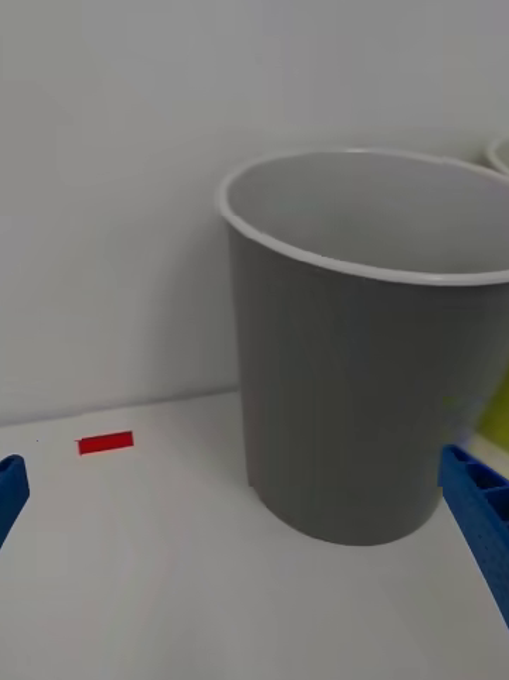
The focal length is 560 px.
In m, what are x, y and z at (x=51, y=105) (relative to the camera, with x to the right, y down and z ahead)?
(-0.135, -0.157, 0.356)

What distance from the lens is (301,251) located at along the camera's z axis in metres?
0.268

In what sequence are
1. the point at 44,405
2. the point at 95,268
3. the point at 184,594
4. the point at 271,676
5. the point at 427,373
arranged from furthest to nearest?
the point at 44,405 > the point at 95,268 > the point at 184,594 > the point at 271,676 > the point at 427,373

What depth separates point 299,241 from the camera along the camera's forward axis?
42.0 centimetres

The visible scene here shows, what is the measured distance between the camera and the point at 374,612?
14.32 inches

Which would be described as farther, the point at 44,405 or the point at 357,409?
the point at 44,405

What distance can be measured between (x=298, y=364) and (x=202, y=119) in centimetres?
19.7

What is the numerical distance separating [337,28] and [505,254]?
7.75 inches

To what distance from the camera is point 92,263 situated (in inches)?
16.72

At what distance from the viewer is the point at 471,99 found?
0.444m

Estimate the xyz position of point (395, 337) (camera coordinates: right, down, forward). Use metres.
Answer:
(0.070, -0.001, 0.279)

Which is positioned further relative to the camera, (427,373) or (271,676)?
(271,676)

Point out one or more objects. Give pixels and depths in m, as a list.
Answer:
- gray bin (372,377): 0.300 m

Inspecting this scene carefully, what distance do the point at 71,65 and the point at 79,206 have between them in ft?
0.316

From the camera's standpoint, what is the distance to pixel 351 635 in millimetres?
352

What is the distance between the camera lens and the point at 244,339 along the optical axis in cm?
35.1

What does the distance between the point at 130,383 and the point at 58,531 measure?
0.141m

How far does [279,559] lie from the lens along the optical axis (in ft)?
1.286
